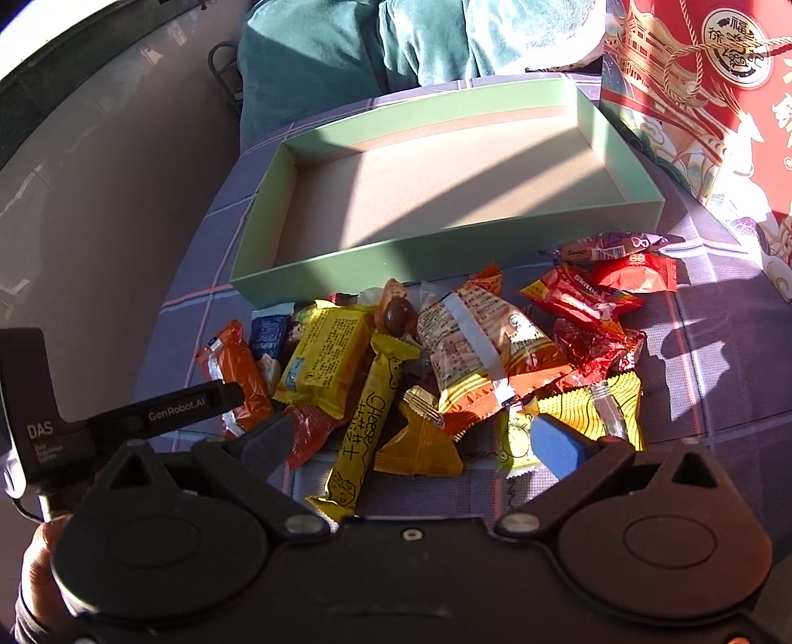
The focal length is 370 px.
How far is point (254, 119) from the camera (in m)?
0.585
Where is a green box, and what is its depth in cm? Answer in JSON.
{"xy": [433, 186], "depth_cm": 34.9}
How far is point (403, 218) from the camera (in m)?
0.337
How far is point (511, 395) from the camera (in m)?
0.186
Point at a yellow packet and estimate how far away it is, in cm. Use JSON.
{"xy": [317, 376], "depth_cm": 23.9}
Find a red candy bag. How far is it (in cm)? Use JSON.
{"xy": [642, 271], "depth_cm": 21.8}
